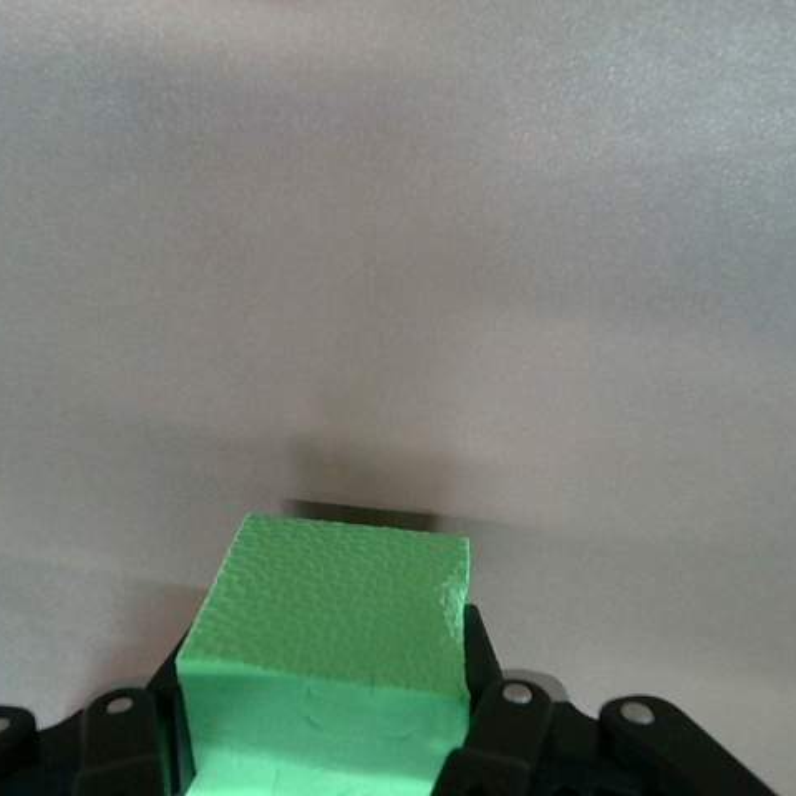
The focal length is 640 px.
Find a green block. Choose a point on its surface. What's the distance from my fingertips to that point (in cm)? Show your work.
Where the fingertips would meet: pixel (338, 634), depth ~ 16.4 cm
Green block: pixel (322, 654), depth ~ 12.4 cm
Ahead = object depth - fingertip depth = 12.4 - 16.4 = -4.0 cm
Right of the fingertips ~ 0.0 cm
Down from the fingertips ~ -1.0 cm
Straight-line distance = sqrt(ahead**2 + right**2 + down**2) = sqrt((-4.0)**2 + 0.0**2 + (-1.0)**2) = 4.1 cm
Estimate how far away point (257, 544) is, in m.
0.16
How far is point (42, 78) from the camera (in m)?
0.15
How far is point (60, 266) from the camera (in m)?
0.17
